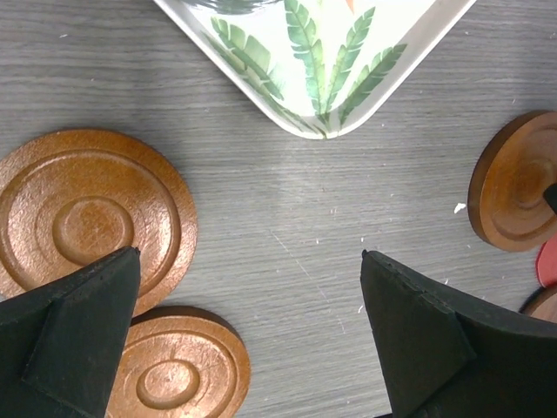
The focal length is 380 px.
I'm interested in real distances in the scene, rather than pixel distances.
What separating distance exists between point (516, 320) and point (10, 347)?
0.099 meters

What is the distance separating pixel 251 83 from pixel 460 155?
16.4cm

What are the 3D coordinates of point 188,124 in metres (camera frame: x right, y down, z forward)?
(-0.049, -0.046, 0.201)

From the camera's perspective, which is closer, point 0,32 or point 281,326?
point 0,32

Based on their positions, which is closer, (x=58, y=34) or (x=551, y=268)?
(x=58, y=34)

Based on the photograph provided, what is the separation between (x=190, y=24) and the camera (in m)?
0.172

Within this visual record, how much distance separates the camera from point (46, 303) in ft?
0.276

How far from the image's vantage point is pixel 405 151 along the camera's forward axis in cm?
25.6

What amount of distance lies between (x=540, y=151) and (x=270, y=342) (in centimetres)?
24.2

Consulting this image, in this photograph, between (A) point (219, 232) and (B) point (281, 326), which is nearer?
(A) point (219, 232)

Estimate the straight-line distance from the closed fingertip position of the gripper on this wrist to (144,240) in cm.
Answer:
8.3

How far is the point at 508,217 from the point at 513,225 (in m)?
0.010

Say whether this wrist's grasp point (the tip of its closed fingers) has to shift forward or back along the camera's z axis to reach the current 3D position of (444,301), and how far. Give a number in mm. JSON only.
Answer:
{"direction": "back", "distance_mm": 57}

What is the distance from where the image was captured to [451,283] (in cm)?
31.2

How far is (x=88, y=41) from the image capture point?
17.3 centimetres

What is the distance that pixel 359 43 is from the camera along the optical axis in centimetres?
21.6

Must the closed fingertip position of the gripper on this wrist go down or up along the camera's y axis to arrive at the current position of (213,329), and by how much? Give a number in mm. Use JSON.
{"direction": "down", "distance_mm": 58}

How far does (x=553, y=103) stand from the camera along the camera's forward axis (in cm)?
28.7

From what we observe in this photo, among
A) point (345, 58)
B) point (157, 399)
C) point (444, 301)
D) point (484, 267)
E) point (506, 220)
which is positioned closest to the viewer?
point (444, 301)

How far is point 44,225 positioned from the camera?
18.2cm

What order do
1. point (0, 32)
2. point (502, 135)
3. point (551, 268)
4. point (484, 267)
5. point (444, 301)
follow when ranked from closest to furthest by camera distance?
point (444, 301) < point (0, 32) < point (502, 135) < point (484, 267) < point (551, 268)

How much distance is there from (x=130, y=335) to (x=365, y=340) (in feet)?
0.585

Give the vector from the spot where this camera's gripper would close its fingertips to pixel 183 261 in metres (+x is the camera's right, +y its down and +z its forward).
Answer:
(-0.043, 0.011, 0.064)

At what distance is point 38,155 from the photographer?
0.561ft

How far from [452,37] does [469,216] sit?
0.426 feet

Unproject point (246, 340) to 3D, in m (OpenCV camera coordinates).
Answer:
(-0.022, 0.092, 0.260)

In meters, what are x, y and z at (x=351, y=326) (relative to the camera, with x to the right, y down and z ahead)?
(0.055, 0.089, 0.289)
